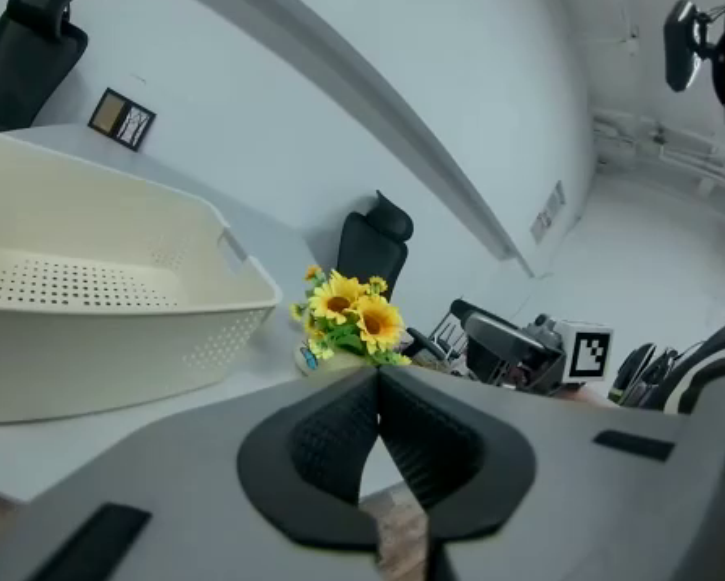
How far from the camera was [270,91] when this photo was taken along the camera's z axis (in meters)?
0.688

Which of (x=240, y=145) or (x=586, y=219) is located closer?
(x=240, y=145)

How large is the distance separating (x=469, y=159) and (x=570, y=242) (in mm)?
1952

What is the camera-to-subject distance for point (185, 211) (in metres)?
0.311

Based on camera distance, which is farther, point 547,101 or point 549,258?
point 549,258

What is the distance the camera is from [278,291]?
0.261 m

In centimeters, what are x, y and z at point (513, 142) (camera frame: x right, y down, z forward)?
(88.3, -84.4, 110.5)

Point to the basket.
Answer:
[57,283]

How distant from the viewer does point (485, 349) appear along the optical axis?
278 mm

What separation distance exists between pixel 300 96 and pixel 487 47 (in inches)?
36.05

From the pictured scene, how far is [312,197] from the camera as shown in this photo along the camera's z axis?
39.50 inches

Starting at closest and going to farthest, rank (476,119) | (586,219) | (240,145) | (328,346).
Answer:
(328,346)
(240,145)
(476,119)
(586,219)

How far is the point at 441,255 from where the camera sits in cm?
156.6

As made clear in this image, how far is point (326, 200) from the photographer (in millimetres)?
1038

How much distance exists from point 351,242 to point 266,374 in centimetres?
75.2

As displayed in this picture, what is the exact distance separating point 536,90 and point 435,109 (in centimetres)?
85.9

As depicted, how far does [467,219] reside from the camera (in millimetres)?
1482

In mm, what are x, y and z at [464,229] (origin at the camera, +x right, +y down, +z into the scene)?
(688, -398, 1519)
